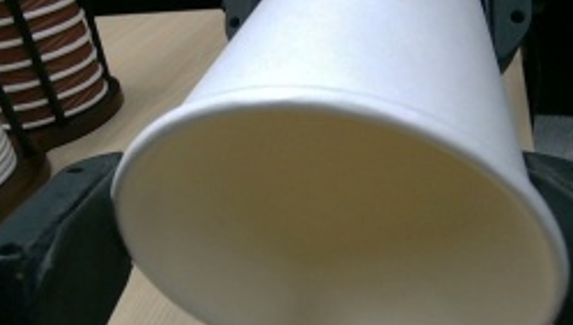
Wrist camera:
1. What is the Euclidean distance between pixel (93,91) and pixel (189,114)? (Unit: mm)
Roughly 313 mm in a straight line.
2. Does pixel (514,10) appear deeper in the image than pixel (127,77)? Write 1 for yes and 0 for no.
0
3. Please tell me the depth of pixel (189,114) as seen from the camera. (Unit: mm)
About 66 mm.
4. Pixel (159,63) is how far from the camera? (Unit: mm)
Pixel (159,63) sits about 440 mm away.
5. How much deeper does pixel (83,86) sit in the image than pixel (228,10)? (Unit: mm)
Pixel (83,86) is farther by 213 mm.
